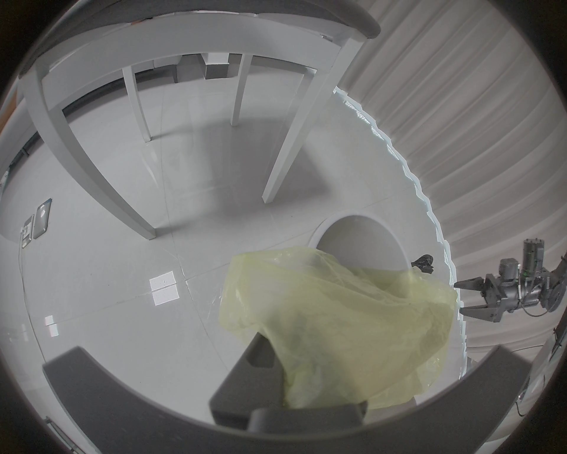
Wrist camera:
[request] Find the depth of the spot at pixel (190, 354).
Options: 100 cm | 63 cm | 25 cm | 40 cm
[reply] 25 cm
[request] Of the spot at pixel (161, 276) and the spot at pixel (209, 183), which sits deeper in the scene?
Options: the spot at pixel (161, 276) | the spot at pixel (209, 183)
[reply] the spot at pixel (209, 183)
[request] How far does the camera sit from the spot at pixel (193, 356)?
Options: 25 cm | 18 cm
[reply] 25 cm
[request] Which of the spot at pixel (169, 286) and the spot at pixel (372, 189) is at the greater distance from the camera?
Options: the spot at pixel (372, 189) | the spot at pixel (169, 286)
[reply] the spot at pixel (372, 189)
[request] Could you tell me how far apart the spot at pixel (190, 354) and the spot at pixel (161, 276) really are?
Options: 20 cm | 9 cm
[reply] 20 cm
